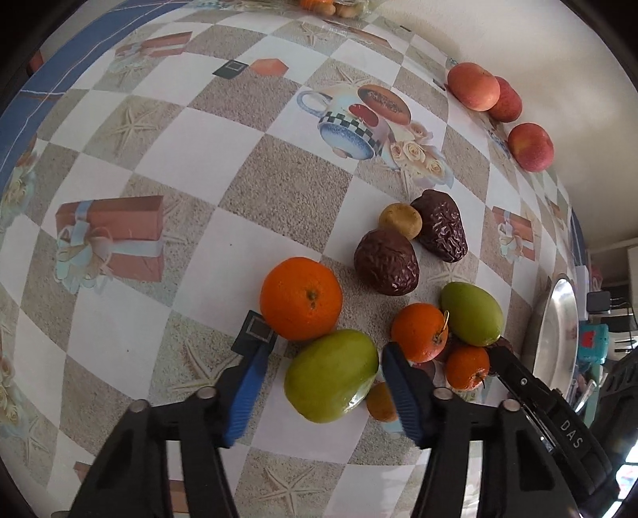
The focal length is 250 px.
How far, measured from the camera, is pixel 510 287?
0.20 m

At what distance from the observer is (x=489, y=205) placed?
198 mm

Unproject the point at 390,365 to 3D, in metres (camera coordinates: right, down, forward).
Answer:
(0.030, 0.038, 0.103)

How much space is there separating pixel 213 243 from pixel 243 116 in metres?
0.09

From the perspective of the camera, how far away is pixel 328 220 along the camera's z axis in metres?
0.14

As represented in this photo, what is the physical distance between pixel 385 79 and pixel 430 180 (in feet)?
0.39

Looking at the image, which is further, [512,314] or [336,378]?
[512,314]

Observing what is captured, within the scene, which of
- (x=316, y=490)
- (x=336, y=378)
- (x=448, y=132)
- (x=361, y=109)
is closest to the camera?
(x=336, y=378)

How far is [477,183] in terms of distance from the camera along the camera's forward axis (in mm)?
194

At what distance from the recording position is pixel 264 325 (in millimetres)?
126

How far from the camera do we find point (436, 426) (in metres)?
0.06

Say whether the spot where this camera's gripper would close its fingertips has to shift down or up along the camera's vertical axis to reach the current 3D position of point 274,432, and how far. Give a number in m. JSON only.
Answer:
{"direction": "down", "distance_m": 0.054}

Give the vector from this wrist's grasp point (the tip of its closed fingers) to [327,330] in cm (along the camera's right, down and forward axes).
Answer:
(0.2, -1.1, -1.7)

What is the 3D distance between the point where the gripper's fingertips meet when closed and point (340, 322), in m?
0.02

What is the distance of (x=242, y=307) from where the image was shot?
124 millimetres

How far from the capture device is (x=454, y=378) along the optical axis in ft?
0.47

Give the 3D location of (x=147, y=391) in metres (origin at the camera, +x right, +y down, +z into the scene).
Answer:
(-0.099, 0.063, 0.101)

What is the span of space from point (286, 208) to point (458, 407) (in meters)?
0.13

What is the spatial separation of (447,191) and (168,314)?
0.729ft

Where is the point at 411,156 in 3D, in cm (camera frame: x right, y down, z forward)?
(7.2, -10.1, 17.2)

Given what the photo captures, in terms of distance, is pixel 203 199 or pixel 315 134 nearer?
pixel 203 199

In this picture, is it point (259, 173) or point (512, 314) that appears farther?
point (512, 314)

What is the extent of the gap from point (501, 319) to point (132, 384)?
0.23 m

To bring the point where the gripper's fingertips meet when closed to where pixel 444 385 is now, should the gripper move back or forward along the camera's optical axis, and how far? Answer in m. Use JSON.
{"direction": "forward", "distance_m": 0.031}

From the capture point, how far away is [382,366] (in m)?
0.11

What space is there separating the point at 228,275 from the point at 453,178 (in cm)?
20.0

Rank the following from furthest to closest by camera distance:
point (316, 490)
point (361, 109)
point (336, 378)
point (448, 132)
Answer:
point (448, 132)
point (361, 109)
point (316, 490)
point (336, 378)
